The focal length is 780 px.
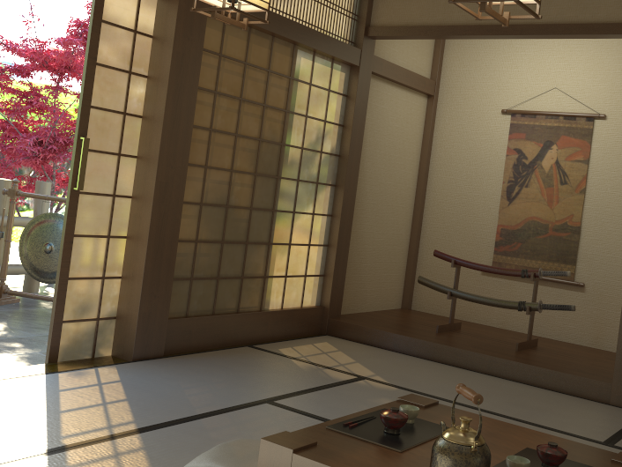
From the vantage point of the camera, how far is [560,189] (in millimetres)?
6769

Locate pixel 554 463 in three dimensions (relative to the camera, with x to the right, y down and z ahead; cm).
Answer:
(78, 74, 251)

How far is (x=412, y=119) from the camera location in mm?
7327

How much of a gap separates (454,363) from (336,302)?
1.19m

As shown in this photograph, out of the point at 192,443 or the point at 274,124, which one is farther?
the point at 274,124

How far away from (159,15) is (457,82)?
3.51m

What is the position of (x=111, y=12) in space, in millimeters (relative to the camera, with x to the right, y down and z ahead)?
(-1164, -1291, 4579)

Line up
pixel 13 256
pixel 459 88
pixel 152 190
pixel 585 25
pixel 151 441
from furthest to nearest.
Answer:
pixel 13 256 → pixel 459 88 → pixel 585 25 → pixel 152 190 → pixel 151 441

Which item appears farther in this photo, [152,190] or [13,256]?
[13,256]

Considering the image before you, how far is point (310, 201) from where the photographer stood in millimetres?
6218

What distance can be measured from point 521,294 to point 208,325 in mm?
3037

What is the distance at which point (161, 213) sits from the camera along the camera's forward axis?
4844mm

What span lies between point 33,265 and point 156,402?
10.0ft

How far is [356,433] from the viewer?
106 inches

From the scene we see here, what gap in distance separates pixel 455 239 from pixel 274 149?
7.85 ft

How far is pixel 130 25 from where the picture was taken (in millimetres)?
4702

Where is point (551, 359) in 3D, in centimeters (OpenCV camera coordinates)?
(179, 94, 578)

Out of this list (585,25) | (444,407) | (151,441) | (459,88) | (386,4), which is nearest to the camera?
(444,407)

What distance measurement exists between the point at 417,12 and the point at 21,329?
12.6 feet

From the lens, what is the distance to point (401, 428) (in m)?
2.81

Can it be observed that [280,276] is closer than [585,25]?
No

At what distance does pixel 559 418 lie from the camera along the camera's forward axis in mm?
4597

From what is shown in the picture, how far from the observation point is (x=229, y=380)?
4.62 meters
